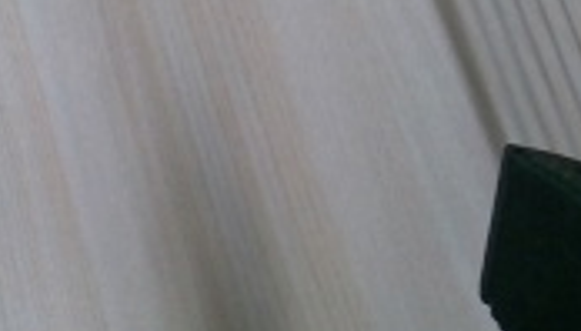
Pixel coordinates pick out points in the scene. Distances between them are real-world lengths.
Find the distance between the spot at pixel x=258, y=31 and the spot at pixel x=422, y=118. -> 4.4 centimetres
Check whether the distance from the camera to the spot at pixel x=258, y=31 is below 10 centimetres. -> No
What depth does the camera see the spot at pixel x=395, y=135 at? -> 18.0 centimetres
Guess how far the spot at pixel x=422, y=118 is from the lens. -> 18.2 centimetres
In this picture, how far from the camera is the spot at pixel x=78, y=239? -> 16.8 centimetres
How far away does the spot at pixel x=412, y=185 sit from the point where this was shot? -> 17.9 centimetres
